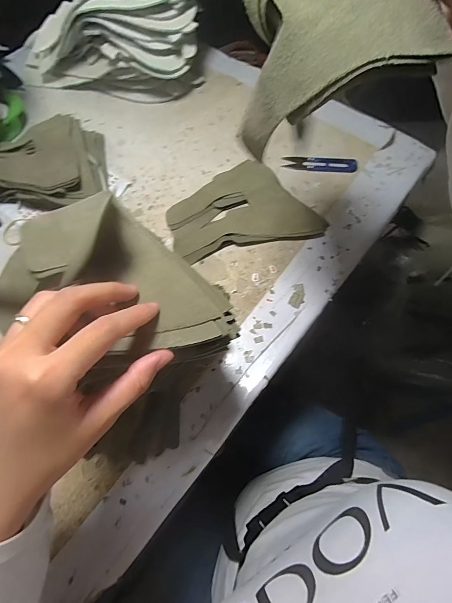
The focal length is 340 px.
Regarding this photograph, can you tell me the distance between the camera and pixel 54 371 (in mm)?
162

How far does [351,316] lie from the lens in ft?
1.93

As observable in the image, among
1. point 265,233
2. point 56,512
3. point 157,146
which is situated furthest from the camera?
point 157,146

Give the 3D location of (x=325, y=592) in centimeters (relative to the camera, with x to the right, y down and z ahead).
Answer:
(5.8, 16.8, 19.7)

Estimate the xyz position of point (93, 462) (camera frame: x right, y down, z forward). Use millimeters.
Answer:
(-136, 165, 350)

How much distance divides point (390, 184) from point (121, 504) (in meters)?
0.51

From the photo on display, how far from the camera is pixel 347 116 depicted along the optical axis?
520 mm

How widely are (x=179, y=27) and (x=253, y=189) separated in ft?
0.81

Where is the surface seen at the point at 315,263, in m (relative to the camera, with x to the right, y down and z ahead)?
(0.113, -0.048, 0.431)

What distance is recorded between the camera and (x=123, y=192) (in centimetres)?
48.9

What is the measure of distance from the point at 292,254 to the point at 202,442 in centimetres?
24.9

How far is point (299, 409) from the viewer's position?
22.03 inches

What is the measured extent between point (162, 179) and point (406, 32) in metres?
0.39

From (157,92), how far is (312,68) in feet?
1.47

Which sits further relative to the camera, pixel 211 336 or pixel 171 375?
pixel 171 375

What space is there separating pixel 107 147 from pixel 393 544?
574 mm

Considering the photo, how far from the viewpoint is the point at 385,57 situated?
0.16m

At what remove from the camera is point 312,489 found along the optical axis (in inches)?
15.21

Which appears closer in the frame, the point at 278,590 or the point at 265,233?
the point at 278,590

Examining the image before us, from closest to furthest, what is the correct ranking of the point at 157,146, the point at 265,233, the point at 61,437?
1. the point at 61,437
2. the point at 265,233
3. the point at 157,146

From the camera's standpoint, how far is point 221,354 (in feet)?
1.28

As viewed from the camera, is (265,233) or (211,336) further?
(265,233)

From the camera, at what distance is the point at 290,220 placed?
17.35 inches
